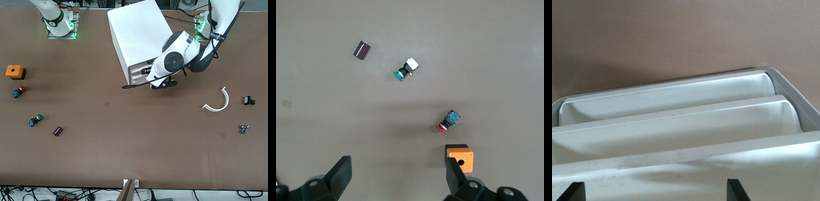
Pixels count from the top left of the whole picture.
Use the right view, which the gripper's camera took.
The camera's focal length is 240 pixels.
- Lateral shift needed to align the end effector with the drawer at x=671, y=169? Measure in inches. Answer in JSON. Positive means right.
- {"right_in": 0.4}
- Project the fingertip-to-drawer at x=671, y=169 vector onto the approach axis: how long is it? Measure in inches. Answer in JSON.
- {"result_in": 0.3}
- In the tool frame, what's the up-or-down component of the offset to the drawer at x=671, y=169 from the tool axis? Measure in inches. Answer in JSON. Count down as positive.
- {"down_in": -0.3}
